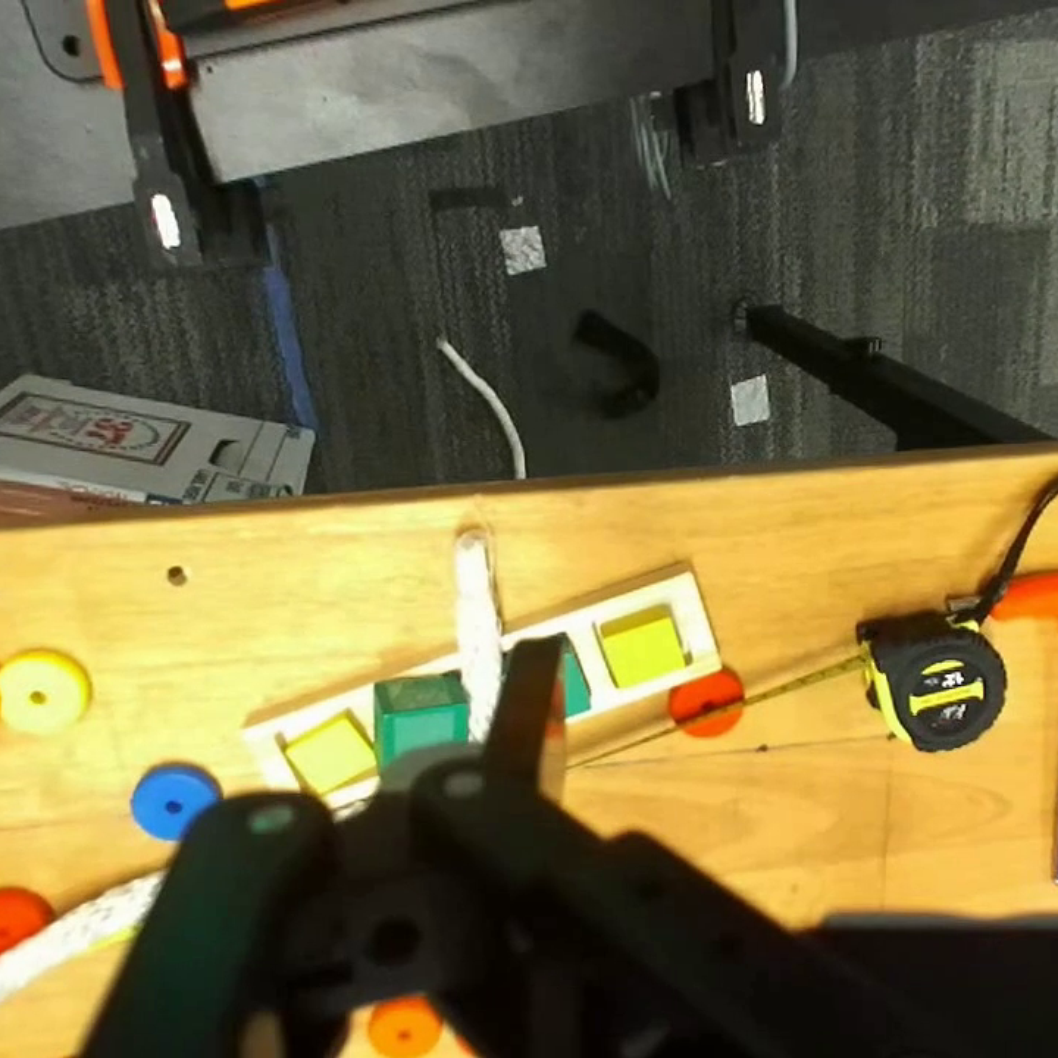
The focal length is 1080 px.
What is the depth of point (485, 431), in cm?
138.3
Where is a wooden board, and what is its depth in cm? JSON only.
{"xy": [836, 820], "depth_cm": 56.6}
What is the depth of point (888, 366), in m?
0.949
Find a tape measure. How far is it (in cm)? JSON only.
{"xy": [935, 663], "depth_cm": 50.0}
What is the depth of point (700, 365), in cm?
138.8
